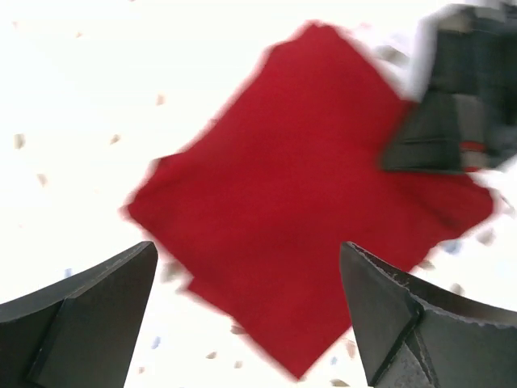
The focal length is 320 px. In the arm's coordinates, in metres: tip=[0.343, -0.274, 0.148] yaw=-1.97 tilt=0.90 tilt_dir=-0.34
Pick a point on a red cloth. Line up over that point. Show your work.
Red cloth: at (255, 208)
Where the gripper would land: (262, 232)
Gap right in the image: about -0.006 m
Gap up in the image: about 0.020 m
Image right, in the arm's axes = (cos(yaw), sin(yaw)) = (cos(-1.97), sin(-1.97)) = (-0.389, -0.921)
Image up, in the arm's axes = (-sin(yaw), cos(yaw)) = (0.921, -0.389)
Move = gap right * image right + gap up * image up = -0.006 * (-0.389, -0.921) + 0.020 * (0.921, -0.389) = (0.021, -0.002) m
Target = tip + move = (0.343, -0.274) + (0.021, -0.002) = (0.364, -0.276) m
Distance to move = sqrt(0.021^2 + (-0.002)^2) = 0.021 m
Already lined up (within 0.02 m)? 0.021 >= 0.02, so no
